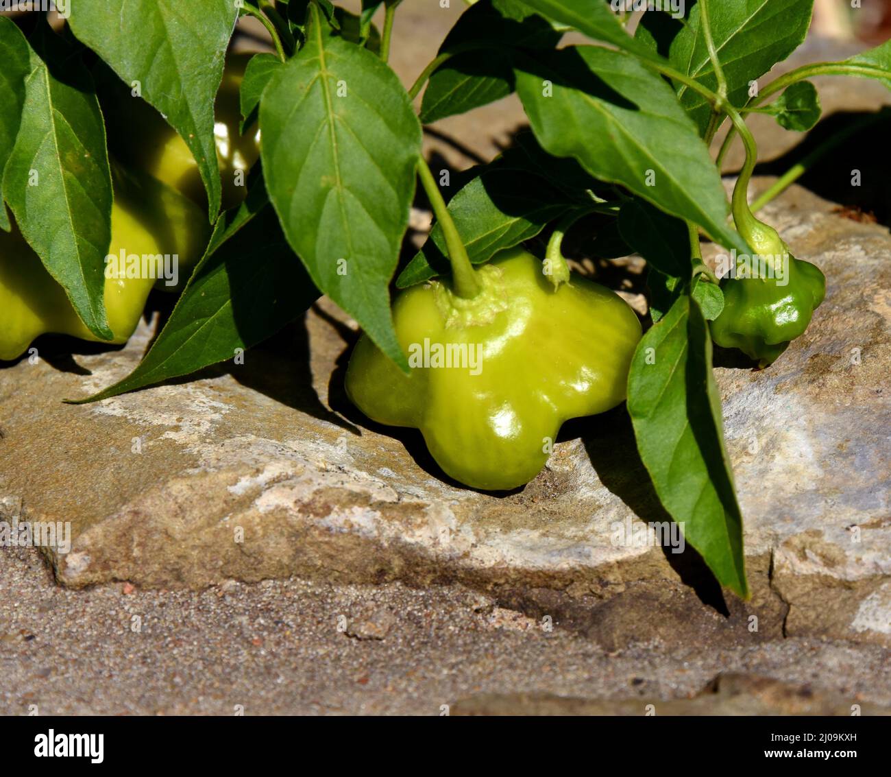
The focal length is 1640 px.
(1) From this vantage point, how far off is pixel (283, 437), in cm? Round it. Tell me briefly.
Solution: Along the camera's viewing axis, pixel (283, 437) is 35 centimetres out.
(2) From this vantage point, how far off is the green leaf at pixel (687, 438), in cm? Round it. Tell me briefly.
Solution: Along the camera's viewing axis, the green leaf at pixel (687, 438) is 31 centimetres out.
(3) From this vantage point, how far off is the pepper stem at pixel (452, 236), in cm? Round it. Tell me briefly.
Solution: Along the camera's viewing axis, the pepper stem at pixel (452, 236) is 32 centimetres out.
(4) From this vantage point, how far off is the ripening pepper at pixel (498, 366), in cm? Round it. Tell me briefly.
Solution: Along the camera's viewing axis, the ripening pepper at pixel (498, 366) is 33 centimetres out.
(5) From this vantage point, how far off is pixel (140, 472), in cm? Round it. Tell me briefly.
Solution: Along the camera's viewing axis, pixel (140, 472) is 33 centimetres out.
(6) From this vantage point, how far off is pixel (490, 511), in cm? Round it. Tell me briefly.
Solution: Along the camera's viewing axis, pixel (490, 511) is 34 centimetres out.
